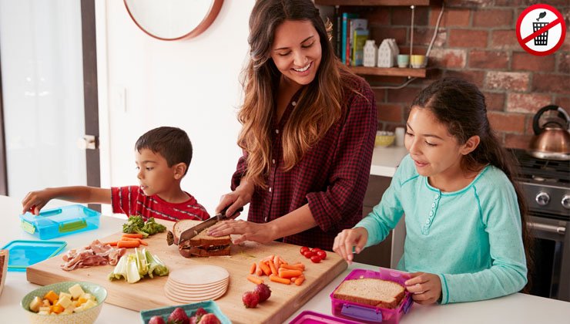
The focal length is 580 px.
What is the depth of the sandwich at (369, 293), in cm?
136.1
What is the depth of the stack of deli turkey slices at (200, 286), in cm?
140.0
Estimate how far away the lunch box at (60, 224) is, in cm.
196.4
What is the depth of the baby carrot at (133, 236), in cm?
174.8
